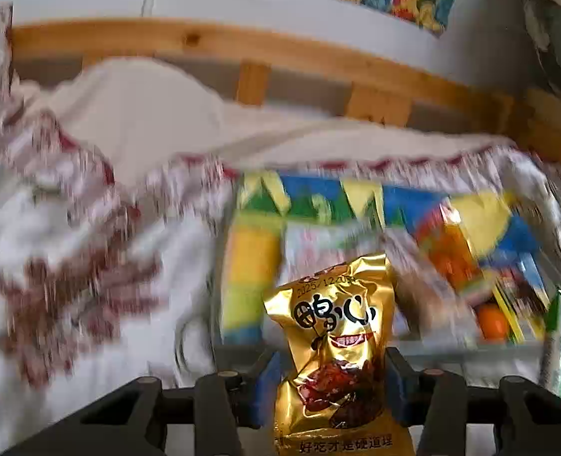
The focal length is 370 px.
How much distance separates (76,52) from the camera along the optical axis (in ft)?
1.576

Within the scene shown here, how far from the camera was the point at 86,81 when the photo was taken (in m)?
0.432

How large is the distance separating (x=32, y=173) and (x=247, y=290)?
0.259 metres

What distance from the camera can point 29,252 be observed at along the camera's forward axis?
25.6 cm

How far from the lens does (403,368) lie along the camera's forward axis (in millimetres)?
112

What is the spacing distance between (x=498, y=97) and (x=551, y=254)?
42.7 centimetres

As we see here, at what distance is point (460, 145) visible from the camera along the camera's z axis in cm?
56.8

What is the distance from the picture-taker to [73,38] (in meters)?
0.467

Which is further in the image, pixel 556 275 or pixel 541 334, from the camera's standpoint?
pixel 556 275

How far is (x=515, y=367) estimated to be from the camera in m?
0.261

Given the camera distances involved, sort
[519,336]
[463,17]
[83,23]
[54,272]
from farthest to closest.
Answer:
[463,17] > [83,23] > [519,336] > [54,272]

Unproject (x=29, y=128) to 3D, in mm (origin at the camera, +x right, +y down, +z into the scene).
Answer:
(-290, -121, 342)

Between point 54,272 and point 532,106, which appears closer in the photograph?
point 54,272

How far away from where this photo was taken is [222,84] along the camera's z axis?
559 mm

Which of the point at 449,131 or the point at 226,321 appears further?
the point at 449,131

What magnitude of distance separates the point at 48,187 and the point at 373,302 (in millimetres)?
332

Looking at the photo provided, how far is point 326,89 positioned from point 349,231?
338 millimetres

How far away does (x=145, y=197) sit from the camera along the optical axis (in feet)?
1.176

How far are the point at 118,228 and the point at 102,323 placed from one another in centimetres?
8.9

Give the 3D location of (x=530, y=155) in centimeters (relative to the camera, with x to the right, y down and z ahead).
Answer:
(41.6, -13.6, 51.6)

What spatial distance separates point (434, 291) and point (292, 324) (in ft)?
0.523

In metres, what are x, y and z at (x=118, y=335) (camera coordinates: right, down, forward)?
(-0.122, 0.075, 0.249)

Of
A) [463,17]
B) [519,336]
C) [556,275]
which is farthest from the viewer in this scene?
[463,17]
